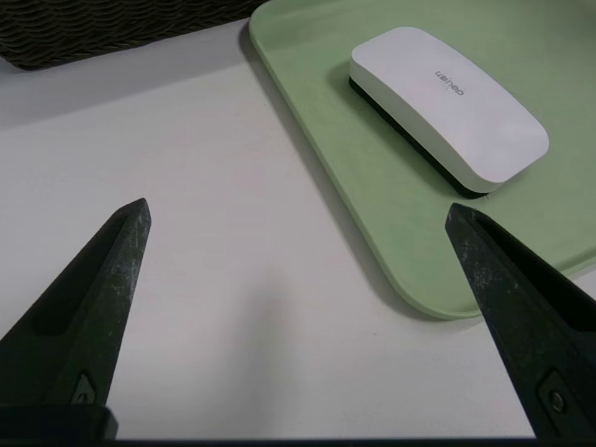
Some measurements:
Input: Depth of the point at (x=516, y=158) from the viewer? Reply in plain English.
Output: The point at (x=516, y=158) lies at roughly 23.6 centimetres from the camera.
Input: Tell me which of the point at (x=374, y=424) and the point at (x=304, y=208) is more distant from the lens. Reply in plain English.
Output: Between the point at (x=304, y=208) and the point at (x=374, y=424), the one that lies farther from the camera is the point at (x=304, y=208).
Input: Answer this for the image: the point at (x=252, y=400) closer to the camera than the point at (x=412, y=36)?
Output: yes
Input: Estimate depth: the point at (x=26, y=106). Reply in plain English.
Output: As far as I can tell, the point at (x=26, y=106) is 26.1 centimetres from the camera.
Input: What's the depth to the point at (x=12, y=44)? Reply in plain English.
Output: Seen from the camera, the point at (x=12, y=44) lies at a depth of 24.6 centimetres.
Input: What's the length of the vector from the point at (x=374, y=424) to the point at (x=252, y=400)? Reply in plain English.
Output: In the real scene, the point at (x=374, y=424) and the point at (x=252, y=400) are separated by 5.8 centimetres, point to point.
